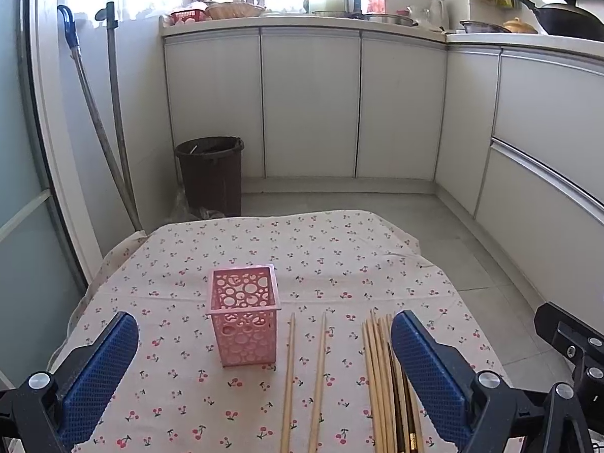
the pink basket at (247, 310) grip opening ... 7 centimeters.
the pink basket at (247, 310) camera range ... 30 centimeters.
the cherry-print cloth z-depth ... 29 centimeters.
